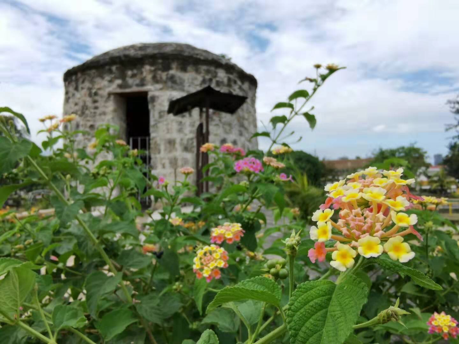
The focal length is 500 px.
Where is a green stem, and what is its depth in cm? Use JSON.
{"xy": [84, 227], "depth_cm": 61.7}
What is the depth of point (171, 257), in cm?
62.8
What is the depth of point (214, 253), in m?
0.586
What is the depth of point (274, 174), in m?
0.689
